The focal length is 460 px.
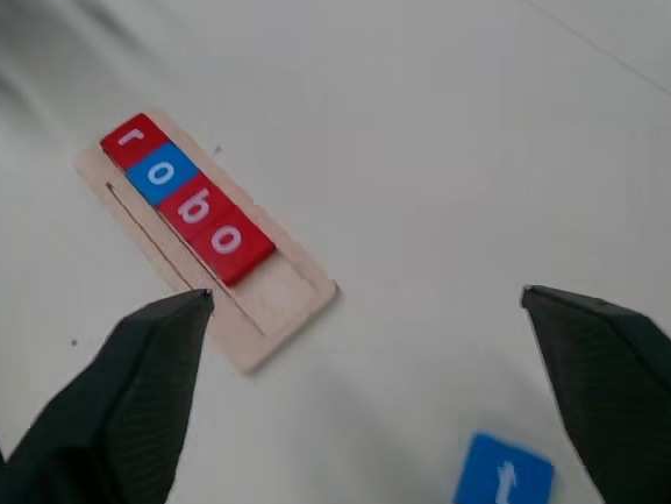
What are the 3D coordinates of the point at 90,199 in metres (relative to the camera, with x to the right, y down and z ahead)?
(-0.134, -0.029, 0.245)

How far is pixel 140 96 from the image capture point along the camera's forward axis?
10.92 inches

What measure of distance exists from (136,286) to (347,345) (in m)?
0.108

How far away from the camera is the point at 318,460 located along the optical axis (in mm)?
180

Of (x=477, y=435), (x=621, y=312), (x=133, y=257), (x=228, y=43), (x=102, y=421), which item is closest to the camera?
(x=102, y=421)

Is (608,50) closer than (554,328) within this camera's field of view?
No

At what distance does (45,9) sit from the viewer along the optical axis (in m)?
0.317

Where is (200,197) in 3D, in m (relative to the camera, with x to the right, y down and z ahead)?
(-0.070, -0.028, 0.235)

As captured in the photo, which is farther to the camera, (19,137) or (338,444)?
(19,137)

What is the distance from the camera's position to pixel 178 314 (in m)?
0.081

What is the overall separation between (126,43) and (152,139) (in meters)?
0.094

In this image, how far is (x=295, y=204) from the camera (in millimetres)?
237

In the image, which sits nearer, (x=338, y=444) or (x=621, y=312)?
(x=621, y=312)

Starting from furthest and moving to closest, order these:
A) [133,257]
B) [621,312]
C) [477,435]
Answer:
[133,257]
[477,435]
[621,312]

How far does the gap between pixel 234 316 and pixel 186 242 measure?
0.047 m

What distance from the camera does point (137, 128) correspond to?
0.257 m

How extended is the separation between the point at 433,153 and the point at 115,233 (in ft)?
0.567

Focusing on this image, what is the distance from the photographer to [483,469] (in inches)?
6.76

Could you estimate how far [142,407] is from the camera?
64 millimetres

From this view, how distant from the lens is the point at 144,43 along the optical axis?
0.973ft

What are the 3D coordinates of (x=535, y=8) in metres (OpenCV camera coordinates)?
(0.125, -0.152, 0.289)

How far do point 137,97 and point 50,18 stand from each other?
0.362 ft

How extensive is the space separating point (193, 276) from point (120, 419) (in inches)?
6.60
